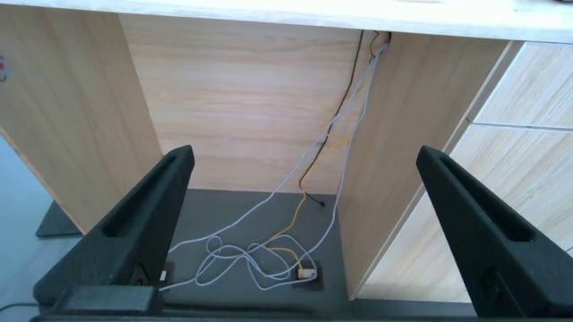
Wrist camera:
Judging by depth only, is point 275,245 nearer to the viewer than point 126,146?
no
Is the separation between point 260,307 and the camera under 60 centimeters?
no
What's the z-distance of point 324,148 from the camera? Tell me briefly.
Its depth is about 116.0 centimeters.
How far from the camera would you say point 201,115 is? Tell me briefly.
107.0 centimeters from the camera.
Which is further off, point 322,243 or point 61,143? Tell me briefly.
Point 322,243 is the farther one.
